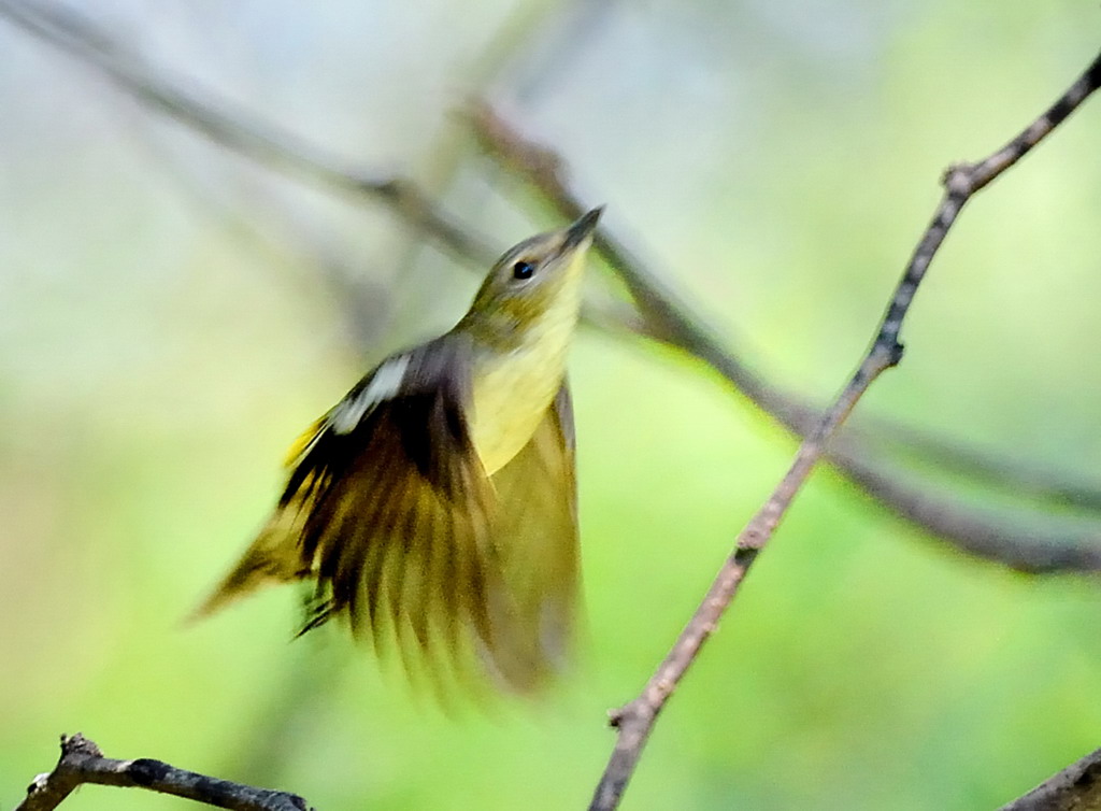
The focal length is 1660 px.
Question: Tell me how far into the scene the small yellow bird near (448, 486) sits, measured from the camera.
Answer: 0.338 metres

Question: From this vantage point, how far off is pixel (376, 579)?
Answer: 0.346 metres

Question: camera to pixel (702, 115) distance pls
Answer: 0.464 metres

